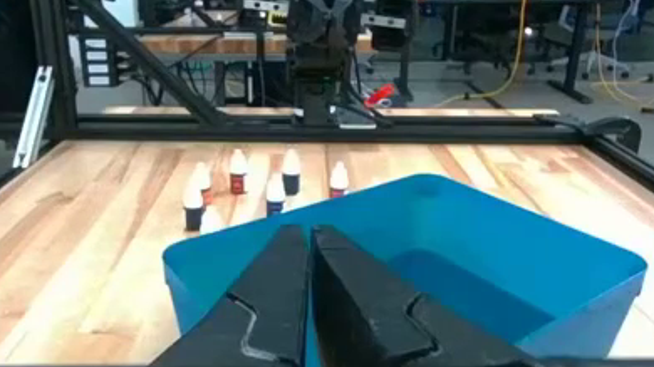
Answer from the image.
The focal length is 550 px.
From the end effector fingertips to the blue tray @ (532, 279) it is 13.7 inches.
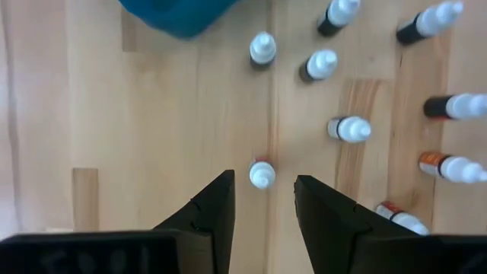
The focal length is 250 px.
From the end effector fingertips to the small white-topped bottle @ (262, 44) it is 3.5 inches.
